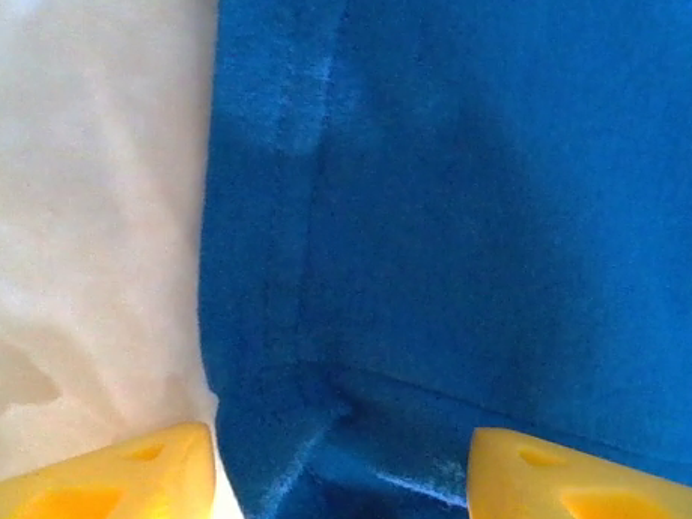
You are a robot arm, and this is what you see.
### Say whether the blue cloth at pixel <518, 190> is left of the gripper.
No.

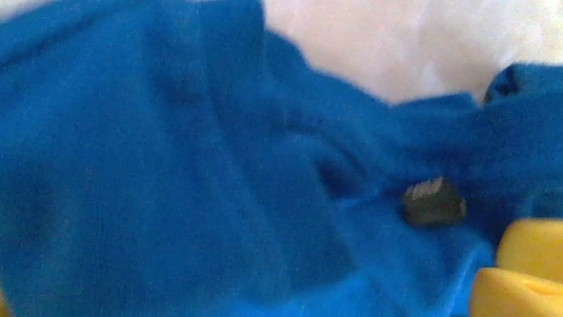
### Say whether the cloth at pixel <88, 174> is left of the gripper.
Yes.

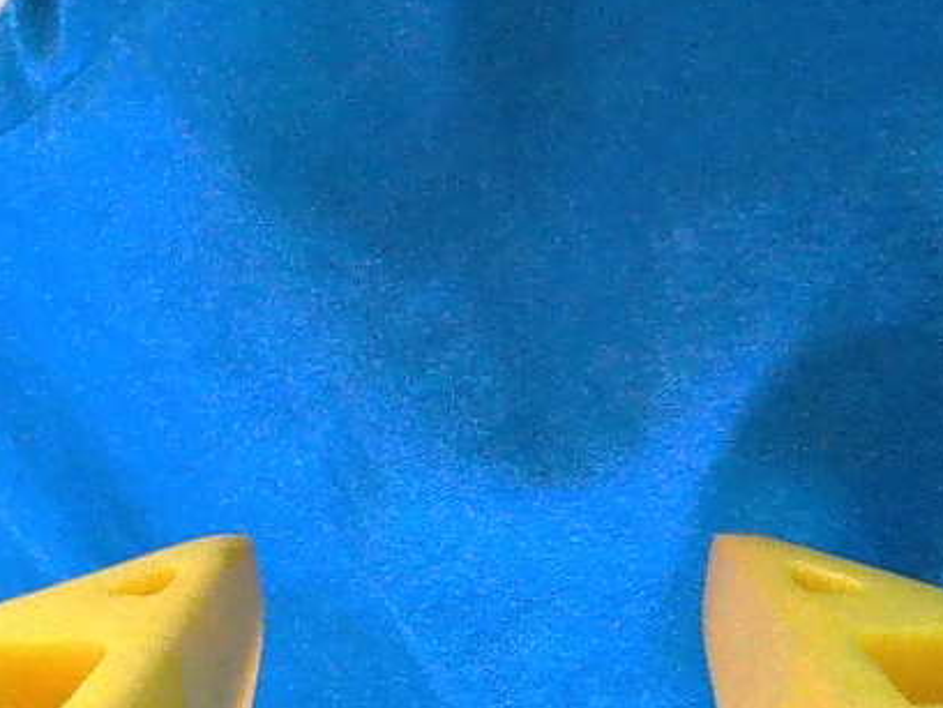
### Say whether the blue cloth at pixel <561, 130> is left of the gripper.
No.

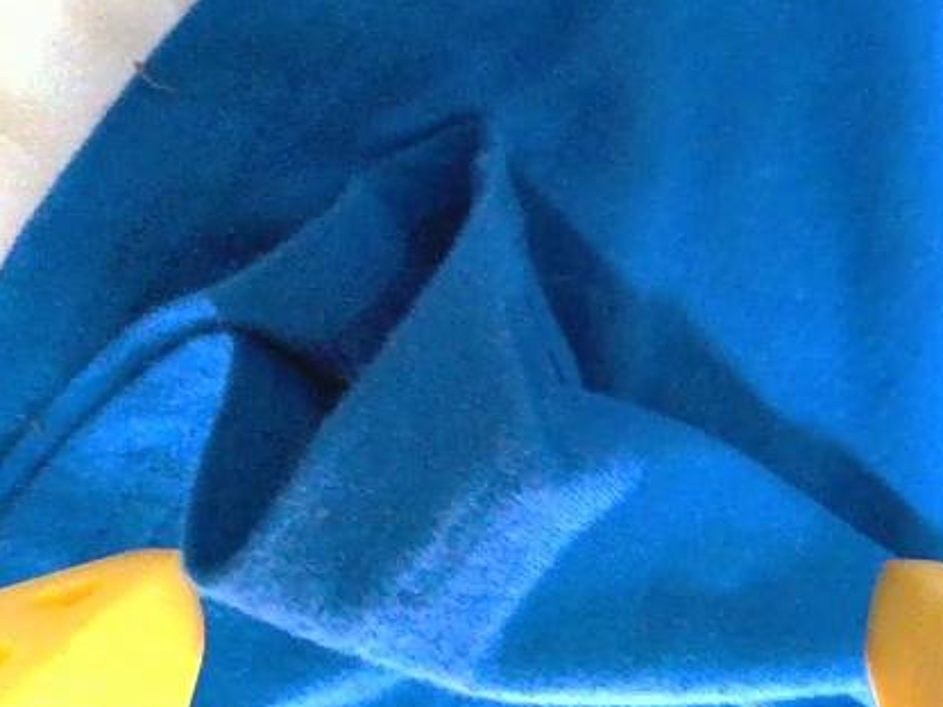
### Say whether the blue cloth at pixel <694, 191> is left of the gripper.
No.

